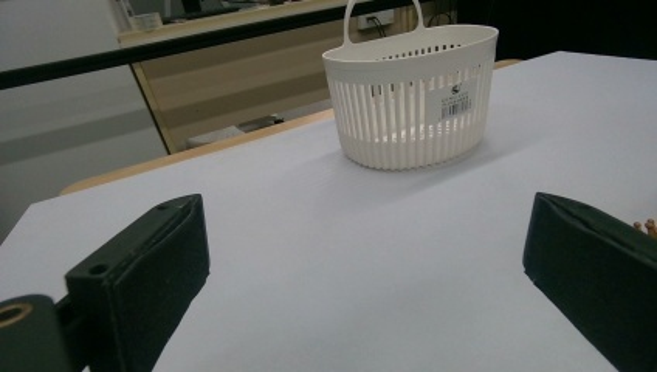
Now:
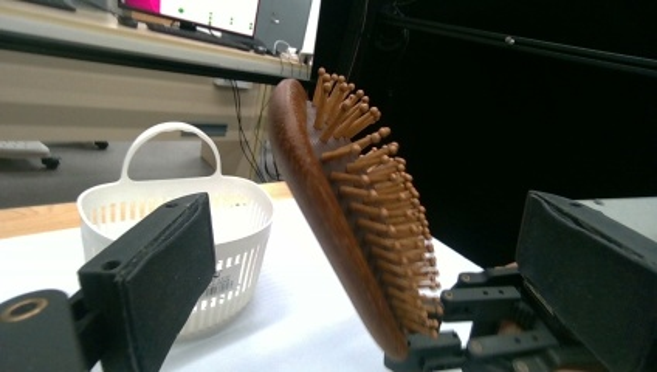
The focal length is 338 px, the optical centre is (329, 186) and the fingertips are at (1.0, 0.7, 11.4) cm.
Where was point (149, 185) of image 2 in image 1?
[366, 45]
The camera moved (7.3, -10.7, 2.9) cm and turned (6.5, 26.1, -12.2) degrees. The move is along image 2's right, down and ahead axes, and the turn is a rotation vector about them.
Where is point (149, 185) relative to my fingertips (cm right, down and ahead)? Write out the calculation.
In image 1: (366, 45)
Lens distortion: small
With the camera's turn undone = (366, 45) rotated by (-6.5, -26.1, 12.2) degrees = (236, 79)
Disparity in y = 79 - 185 = -106 px
Pixels from centre = 79 - 186 = -107 px
Depth = (focal length * move down - pixels from centre * move ahead) / disparity = (338 * (-10.7) - (-107) * 2.9) / (-106) = (-3616.6 - (-310.3)) / (-106) = -3306.3 / (-106) = 31.2 cm
Right of the camera ≈ -16.8 cm
Down from the camera ≈ -0.1 cm
Offset = (right, down, depth) - fingertips = (-16.8, -0.1, 31.2) - (1.0, 0.7, 11.4) = (-17.8, -0.8, 19.8) cm
Between the fingers? no
